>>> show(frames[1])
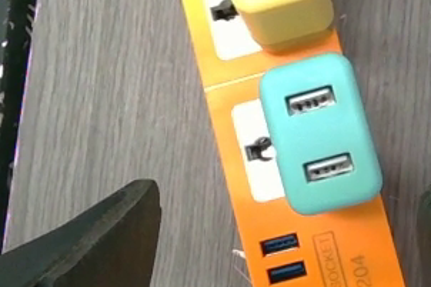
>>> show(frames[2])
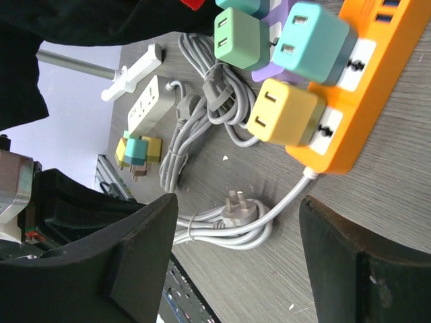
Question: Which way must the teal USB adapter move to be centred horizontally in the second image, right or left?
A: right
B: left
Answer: B

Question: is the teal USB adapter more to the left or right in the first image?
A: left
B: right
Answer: B

